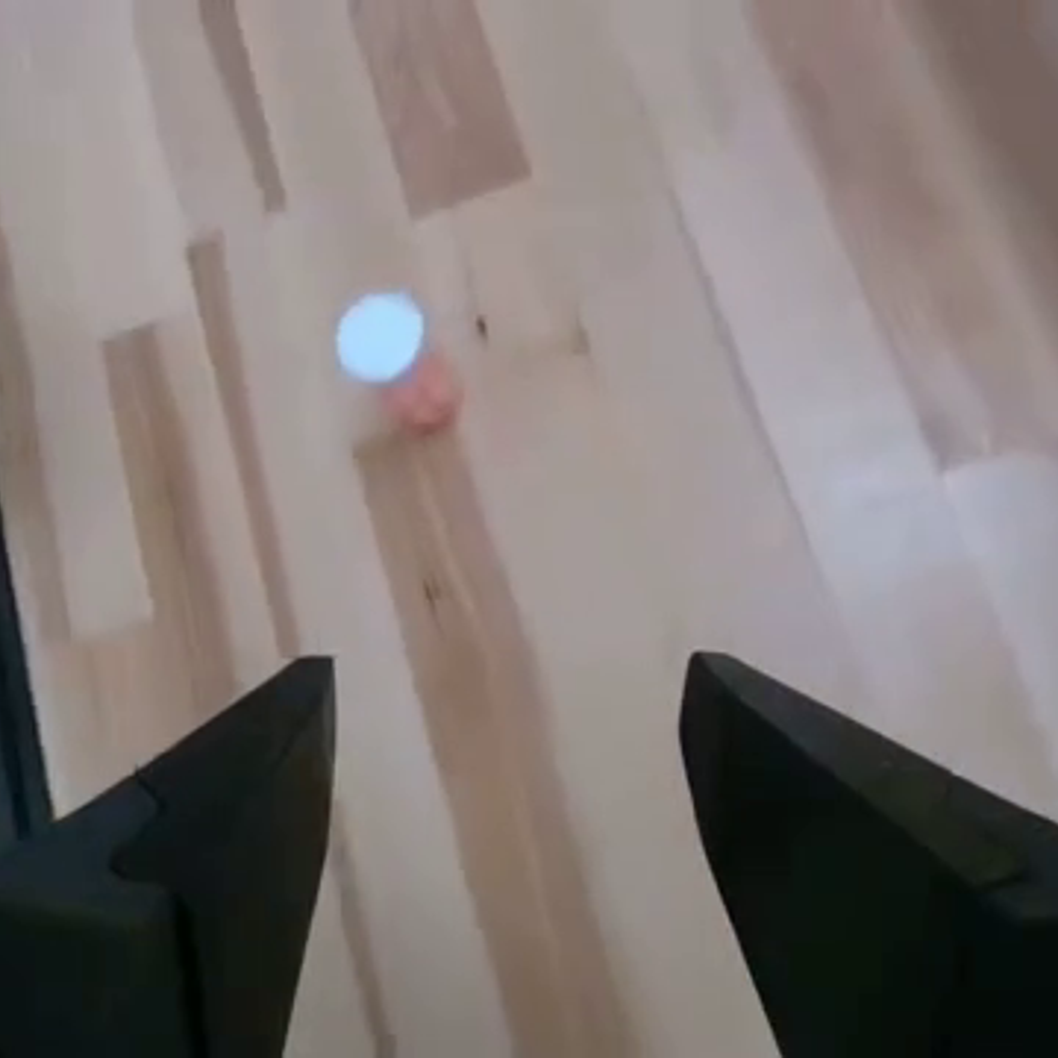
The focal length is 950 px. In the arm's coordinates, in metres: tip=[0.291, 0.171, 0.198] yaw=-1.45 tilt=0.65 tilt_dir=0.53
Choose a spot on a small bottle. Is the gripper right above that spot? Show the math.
Small bottle: at (389, 357)
Spot straight below the gripper: (644, 734)
Offset right in the image ≈ -0.062 m
Offset up in the image ≈ 0.106 m
Image right, in the arm's axes = (cos(yaw), sin(yaw)) = (cos(-1.45), sin(-1.45)) = (0.121, -0.993)
Image up, in the arm's axes = (-sin(yaw), cos(yaw)) = (0.993, 0.121)
Move = offset right × image right + offset up × image up = -0.062 × (0.121, -0.993) + 0.106 × (0.993, 0.121) = (0.098, 0.074) m
Target = tip + move = (0.291, 0.171) + (0.098, 0.074) = (0.389, 0.245) m
Length of the move = √(0.098² + 0.074²) = 0.123 m
Lined up (within 0.02 m)? 0.123 ≥ 0.02, so no
